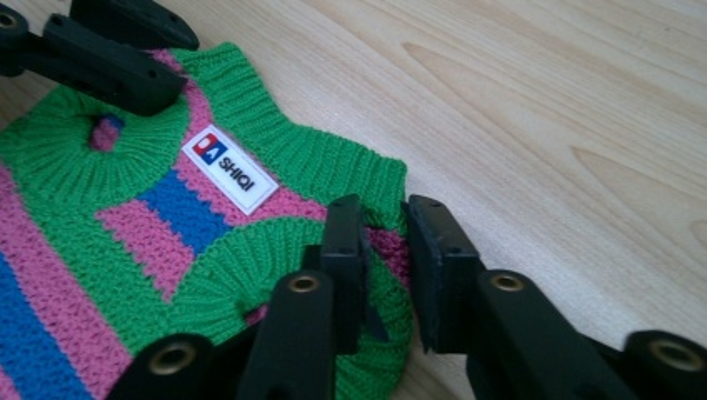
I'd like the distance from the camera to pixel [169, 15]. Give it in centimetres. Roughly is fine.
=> 14 centimetres
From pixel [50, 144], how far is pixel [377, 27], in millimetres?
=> 126 millimetres
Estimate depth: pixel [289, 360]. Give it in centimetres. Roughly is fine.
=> 5 centimetres
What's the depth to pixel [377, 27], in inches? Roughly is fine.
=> 6 inches
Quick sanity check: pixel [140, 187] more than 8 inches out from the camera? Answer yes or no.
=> No
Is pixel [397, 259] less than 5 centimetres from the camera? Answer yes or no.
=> No
